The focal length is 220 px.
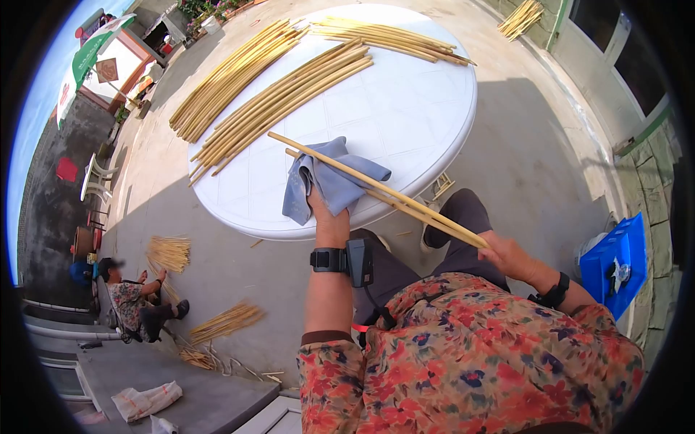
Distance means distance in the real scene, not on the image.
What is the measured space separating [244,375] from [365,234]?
136.9 cm

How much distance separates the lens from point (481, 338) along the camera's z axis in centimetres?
18.4

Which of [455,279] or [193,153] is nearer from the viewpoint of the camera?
[455,279]

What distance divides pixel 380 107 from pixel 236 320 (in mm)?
1401

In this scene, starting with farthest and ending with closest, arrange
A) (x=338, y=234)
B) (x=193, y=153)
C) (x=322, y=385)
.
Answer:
(x=193, y=153)
(x=338, y=234)
(x=322, y=385)

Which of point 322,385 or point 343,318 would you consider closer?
point 322,385

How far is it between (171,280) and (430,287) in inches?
81.46

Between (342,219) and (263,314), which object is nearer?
(342,219)

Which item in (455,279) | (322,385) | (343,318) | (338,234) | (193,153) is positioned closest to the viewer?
(322,385)

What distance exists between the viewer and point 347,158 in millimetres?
353

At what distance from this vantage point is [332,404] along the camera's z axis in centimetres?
17.3

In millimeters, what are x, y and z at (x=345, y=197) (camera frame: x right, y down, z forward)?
(-4, -26, 338)

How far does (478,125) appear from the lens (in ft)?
3.42

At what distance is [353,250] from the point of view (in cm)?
31.2

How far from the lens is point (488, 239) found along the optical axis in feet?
1.06

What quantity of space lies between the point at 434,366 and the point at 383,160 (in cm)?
34.4

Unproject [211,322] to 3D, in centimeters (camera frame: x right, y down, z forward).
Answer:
(-98.3, 77.3, 124.8)

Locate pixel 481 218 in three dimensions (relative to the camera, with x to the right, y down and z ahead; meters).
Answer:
(0.383, 0.009, 0.557)

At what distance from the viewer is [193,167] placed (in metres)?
0.53

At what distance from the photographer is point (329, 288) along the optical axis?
311 mm

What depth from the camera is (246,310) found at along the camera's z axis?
45.89 inches

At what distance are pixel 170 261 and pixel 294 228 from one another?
1.84 m

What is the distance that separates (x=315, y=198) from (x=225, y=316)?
133.6cm
